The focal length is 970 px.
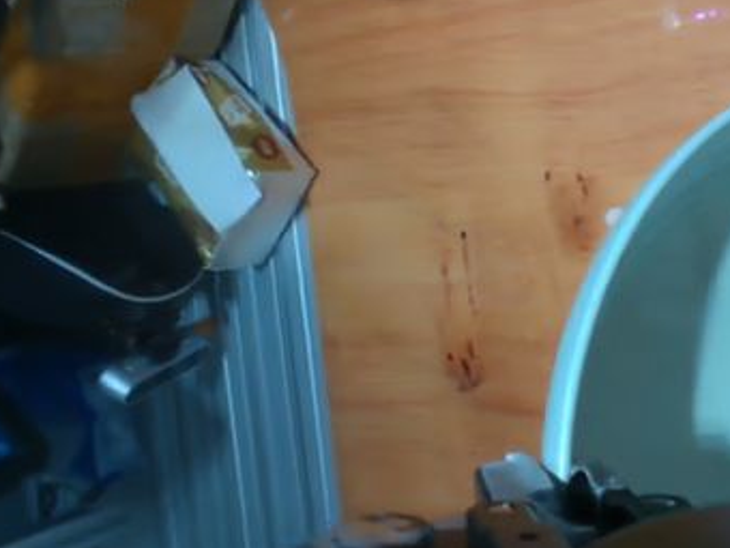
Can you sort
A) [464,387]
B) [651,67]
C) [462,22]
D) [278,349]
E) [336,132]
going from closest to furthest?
[651,67] < [462,22] < [464,387] < [336,132] < [278,349]

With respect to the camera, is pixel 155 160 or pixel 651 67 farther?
pixel 155 160

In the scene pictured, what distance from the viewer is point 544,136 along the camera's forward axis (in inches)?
20.44

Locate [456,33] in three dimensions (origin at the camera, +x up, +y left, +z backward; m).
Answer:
(0.136, -0.052, -0.547)

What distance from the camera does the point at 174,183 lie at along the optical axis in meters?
0.622

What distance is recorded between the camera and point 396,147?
23.10 inches

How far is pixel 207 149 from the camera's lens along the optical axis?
616 millimetres

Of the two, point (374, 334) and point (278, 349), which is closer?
point (374, 334)

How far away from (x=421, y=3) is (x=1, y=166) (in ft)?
0.954

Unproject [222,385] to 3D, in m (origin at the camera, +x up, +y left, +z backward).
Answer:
(-0.083, 0.107, -0.728)

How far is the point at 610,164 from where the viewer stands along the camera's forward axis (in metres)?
0.497

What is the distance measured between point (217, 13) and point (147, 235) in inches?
6.63

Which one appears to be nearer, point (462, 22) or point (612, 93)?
point (612, 93)

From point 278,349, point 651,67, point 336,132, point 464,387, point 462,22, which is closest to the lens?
point 651,67

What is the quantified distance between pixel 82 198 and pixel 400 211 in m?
0.244

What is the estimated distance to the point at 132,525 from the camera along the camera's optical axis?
0.827m

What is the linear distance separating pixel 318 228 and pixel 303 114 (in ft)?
0.245

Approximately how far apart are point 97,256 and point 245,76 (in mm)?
161

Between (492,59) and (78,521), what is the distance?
52.5cm

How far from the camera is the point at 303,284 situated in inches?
25.84

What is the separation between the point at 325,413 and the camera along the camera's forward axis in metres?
0.660

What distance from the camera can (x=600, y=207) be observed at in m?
0.505

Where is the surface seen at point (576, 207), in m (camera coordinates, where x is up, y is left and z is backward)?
(0.035, -0.112, -0.514)
